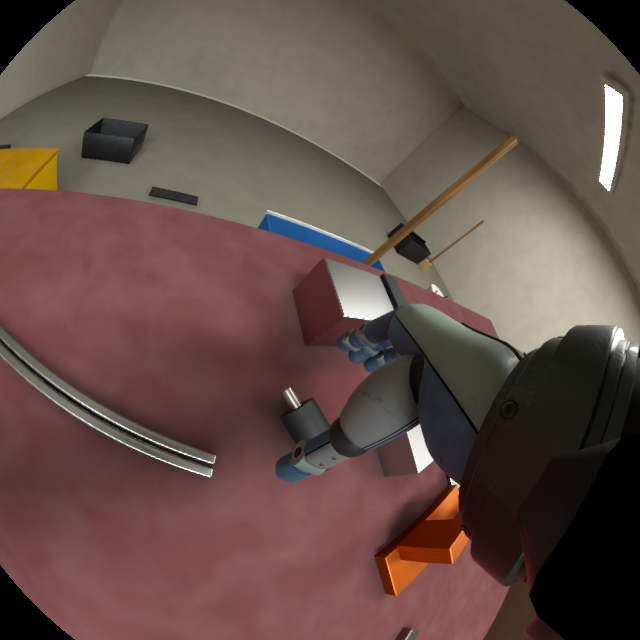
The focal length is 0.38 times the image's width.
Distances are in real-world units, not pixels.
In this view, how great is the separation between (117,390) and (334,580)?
0.259m

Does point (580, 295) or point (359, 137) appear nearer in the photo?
point (580, 295)

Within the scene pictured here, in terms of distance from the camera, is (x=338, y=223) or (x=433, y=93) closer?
(x=338, y=223)

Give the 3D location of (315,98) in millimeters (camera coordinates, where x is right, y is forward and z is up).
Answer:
(-87, 3312, 4277)

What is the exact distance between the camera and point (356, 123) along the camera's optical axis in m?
3.969

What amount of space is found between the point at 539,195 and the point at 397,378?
5126 mm

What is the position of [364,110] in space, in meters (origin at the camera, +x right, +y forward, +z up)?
(0.930, 3.690, 4.380)

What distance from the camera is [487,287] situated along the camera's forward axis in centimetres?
354.3

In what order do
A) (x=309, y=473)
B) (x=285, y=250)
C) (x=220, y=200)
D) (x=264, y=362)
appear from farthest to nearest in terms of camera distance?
(x=220, y=200) → (x=285, y=250) → (x=264, y=362) → (x=309, y=473)

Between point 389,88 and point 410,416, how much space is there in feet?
19.317

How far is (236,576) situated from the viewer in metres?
0.104

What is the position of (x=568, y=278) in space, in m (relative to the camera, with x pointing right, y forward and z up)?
(3.927, 2.353, 0.656)

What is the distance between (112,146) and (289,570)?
2191 millimetres

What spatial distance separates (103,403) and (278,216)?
113.4cm

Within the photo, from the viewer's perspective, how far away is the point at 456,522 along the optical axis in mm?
172

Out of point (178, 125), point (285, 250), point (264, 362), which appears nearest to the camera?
point (264, 362)

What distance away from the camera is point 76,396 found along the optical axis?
0.102m

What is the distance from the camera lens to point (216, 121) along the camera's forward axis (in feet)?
7.389

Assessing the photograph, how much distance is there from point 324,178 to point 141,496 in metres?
3.738

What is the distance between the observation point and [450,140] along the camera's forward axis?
395.1 centimetres

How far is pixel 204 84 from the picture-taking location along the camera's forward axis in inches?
97.06

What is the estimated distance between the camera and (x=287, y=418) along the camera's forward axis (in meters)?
0.188
